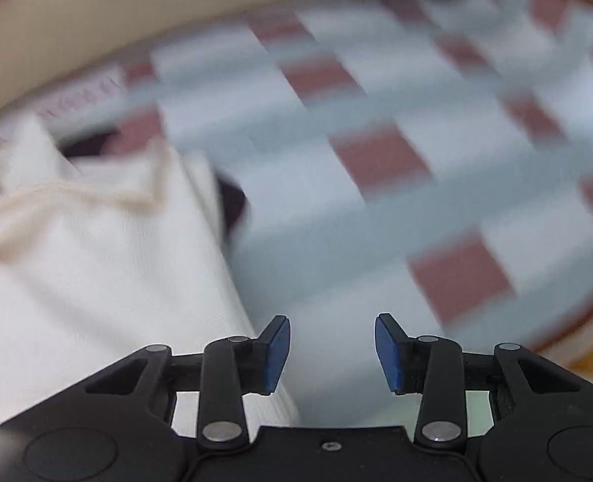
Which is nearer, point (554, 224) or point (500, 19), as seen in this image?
point (554, 224)

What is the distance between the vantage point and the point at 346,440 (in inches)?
2.23

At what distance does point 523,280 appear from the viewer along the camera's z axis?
276 millimetres

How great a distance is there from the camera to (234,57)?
442 millimetres

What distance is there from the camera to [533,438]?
47 mm

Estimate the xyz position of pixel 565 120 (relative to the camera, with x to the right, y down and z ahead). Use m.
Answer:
(0.335, -0.152, 0.366)

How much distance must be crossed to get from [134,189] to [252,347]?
268 millimetres

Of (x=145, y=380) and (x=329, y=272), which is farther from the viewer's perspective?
(x=329, y=272)

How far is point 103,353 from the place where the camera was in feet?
0.833

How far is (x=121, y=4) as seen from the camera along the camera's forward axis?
1.236 ft

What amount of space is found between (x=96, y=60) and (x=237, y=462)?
0.545 m

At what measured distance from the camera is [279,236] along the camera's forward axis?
0.307 m

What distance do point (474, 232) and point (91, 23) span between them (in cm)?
51.7

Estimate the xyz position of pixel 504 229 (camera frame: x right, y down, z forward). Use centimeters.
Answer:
(18.6, -1.1, 30.2)

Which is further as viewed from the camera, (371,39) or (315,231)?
(371,39)

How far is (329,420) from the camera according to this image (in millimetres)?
235

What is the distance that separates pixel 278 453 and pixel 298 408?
202 millimetres

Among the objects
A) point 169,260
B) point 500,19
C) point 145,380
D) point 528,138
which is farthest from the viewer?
point 500,19

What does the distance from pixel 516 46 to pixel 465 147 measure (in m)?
0.260

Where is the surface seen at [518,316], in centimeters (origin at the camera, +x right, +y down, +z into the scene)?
(17.8, 6.2, 26.2)

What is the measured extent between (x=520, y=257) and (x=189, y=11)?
1.618 ft

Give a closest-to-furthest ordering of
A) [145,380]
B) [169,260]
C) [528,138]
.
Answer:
[145,380]
[169,260]
[528,138]

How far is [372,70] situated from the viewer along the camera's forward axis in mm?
417
